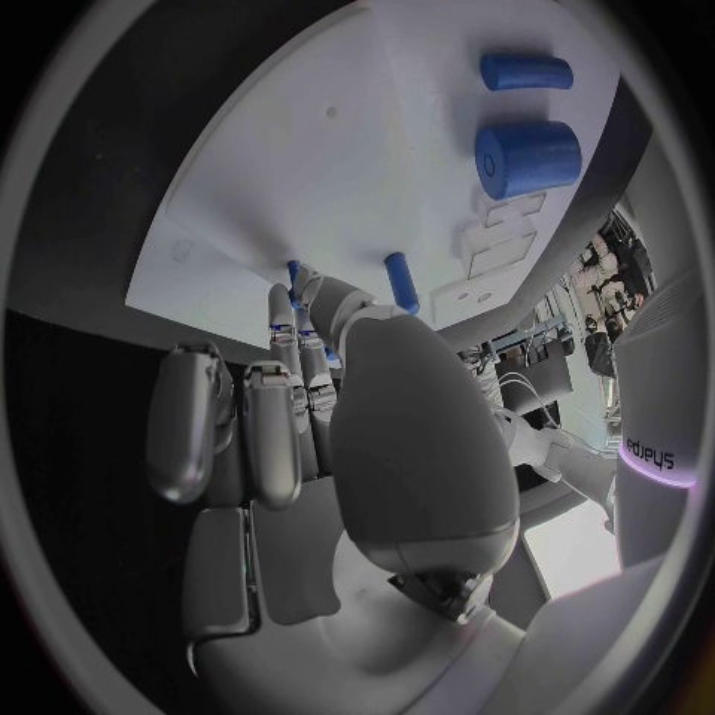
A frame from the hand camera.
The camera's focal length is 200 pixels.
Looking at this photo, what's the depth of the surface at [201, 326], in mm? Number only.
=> 185
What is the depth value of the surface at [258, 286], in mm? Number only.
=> 161
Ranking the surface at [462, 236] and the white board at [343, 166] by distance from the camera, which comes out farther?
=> surface at [462, 236]
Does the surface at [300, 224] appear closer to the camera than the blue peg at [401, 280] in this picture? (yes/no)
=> yes
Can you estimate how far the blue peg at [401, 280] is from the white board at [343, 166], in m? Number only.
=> 0.075
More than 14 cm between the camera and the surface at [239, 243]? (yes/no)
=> no
